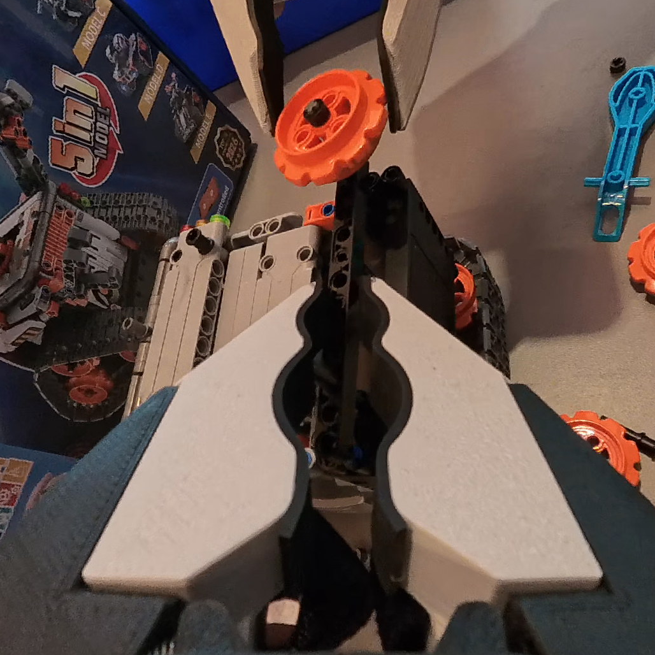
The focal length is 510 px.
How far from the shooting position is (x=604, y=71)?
0.280 m

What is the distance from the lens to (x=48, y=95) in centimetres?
27.7

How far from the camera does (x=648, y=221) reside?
0.237 meters

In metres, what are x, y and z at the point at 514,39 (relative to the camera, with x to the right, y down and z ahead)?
(0.118, -0.180, 0.320)

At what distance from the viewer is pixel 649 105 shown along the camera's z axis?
0.254 metres

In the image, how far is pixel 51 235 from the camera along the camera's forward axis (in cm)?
28.1

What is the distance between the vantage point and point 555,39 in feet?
1.000

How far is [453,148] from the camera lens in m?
0.311

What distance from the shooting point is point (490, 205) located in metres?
0.283

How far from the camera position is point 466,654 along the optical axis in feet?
0.177

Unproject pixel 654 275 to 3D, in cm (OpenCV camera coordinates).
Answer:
(14.1, -2.2, 21.5)

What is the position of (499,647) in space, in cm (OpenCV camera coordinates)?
(1.9, 3.5, 5.4)
